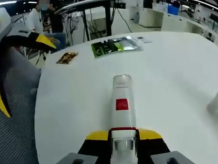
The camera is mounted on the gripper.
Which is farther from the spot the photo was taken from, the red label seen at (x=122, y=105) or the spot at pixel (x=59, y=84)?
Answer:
the spot at pixel (x=59, y=84)
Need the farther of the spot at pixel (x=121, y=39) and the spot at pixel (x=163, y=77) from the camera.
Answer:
the spot at pixel (x=121, y=39)
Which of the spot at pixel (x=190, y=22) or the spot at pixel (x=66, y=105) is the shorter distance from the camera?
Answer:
the spot at pixel (x=66, y=105)
